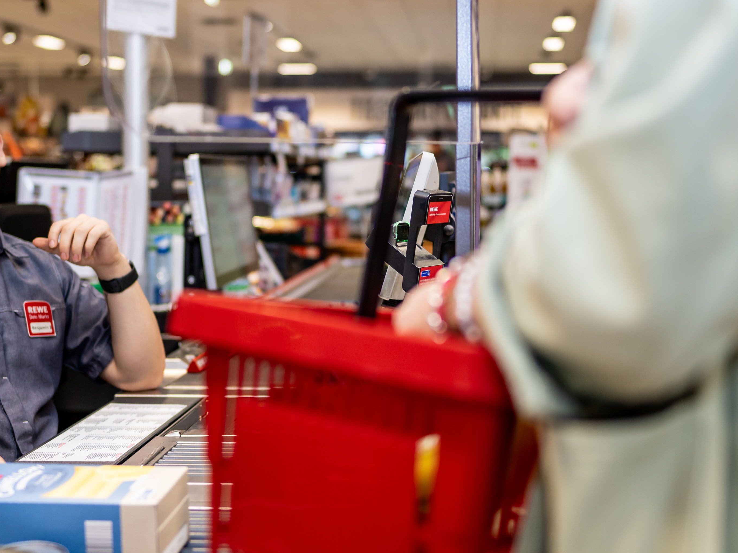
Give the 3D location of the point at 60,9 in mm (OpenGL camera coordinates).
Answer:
(-3984, 3456, -12209)

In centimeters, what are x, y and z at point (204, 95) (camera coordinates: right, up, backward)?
(-261, 287, -1504)

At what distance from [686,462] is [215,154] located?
11.5 feet

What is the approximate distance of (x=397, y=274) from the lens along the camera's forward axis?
220 centimetres

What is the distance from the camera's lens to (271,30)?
10.4 metres

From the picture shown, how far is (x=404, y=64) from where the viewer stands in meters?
17.9

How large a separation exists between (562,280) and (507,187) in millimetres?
9246

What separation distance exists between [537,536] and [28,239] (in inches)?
111

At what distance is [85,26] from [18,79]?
554 cm

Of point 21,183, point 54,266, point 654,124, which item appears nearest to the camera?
point 654,124

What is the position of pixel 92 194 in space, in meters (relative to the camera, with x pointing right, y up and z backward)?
(-0.94, 0.28, -3.20)

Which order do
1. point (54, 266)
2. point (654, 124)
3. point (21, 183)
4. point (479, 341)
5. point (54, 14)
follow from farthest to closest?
1. point (54, 14)
2. point (21, 183)
3. point (54, 266)
4. point (479, 341)
5. point (654, 124)

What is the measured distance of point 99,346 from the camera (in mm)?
2250

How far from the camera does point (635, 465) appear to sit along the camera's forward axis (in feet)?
1.91

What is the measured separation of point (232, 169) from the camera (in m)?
3.90

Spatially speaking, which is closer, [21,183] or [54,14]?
[21,183]

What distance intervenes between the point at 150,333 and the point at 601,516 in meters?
1.79

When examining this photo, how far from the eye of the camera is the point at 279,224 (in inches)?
198

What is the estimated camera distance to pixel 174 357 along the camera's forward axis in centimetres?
286

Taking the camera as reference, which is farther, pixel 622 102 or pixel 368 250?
pixel 368 250

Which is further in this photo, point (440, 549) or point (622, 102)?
point (440, 549)

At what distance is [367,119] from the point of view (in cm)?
1872

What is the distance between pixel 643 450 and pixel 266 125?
443cm
